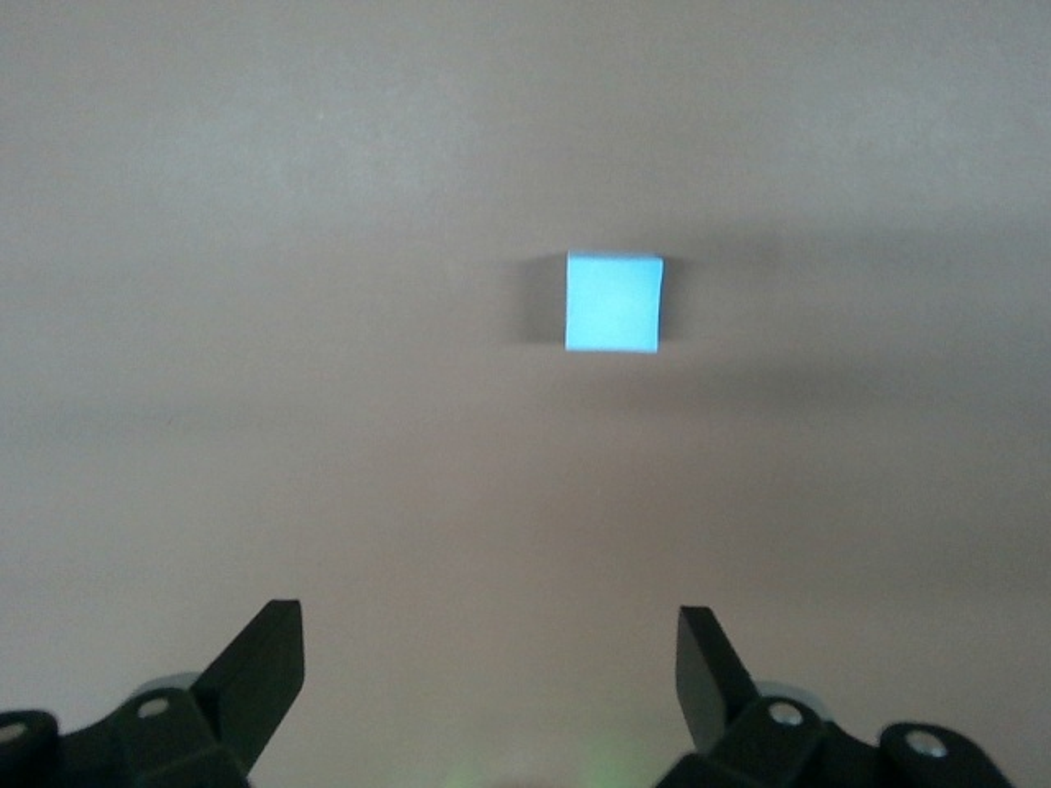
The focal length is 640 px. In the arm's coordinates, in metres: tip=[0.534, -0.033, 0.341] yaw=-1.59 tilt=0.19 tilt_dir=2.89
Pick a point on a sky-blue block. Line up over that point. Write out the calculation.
Sky-blue block: pixel (611, 288)
Spot straight below the gripper: (535, 364)
Offset right in the picture: about 0.053 m
Offset up in the picture: about 0.063 m
Picture right, in the arm's axes = (cos(yaw), sin(yaw)) = (cos(-1.59), sin(-1.59)) = (-0.019, -1.000)
Picture up, in the arm's axes = (-sin(yaw), cos(yaw)) = (1.000, -0.019)
Move = offset right * picture right + offset up * picture up = 0.053 * (-0.019, -1.000) + 0.063 * (1.000, -0.019) = (0.062, -0.054) m
Goal = tip + move = (0.534, -0.033) + (0.062, -0.054) = (0.596, -0.087) m
Length of the move = sqrt(0.062^2 + (-0.054)^2) = 0.082 m
Lined up before moving (within 0.02 m)? 0.082 >= 0.02, so no
